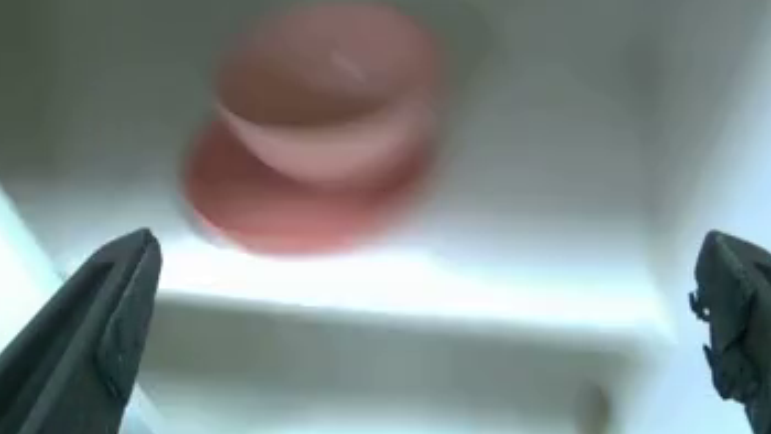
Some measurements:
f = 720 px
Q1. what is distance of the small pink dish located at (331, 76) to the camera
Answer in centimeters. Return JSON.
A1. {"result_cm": 50}

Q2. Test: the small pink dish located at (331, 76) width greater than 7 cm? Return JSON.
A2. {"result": true}

